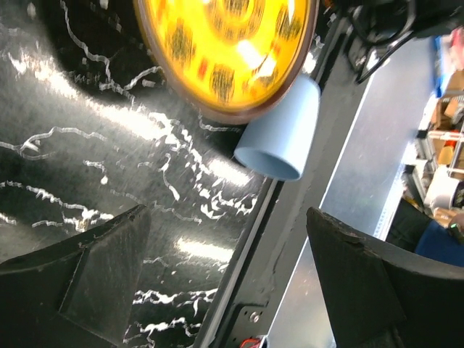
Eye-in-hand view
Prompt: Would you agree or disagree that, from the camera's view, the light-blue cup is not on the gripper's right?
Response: Disagree.

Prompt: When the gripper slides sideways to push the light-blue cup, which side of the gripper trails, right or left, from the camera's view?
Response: Left.

